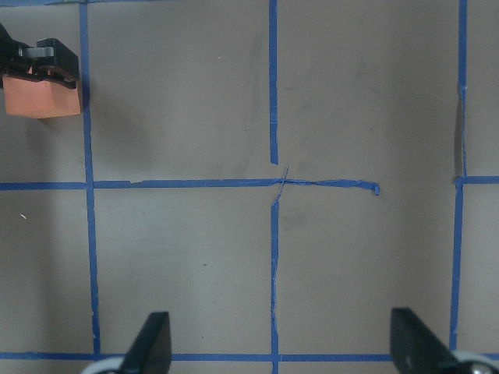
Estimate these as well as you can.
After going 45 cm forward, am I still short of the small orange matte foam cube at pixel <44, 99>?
no
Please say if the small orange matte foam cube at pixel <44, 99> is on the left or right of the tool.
left
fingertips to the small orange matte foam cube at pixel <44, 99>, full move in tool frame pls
25.1 cm left / 13.2 cm up / 26.4 cm forward
